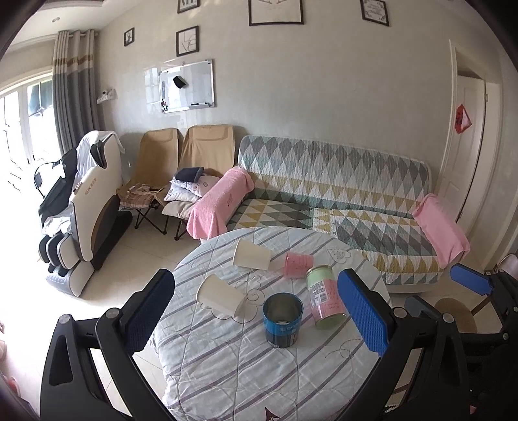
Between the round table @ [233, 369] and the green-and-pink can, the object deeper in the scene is the green-and-pink can.
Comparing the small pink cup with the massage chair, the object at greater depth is the massage chair.
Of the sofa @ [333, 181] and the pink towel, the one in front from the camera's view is the pink towel.
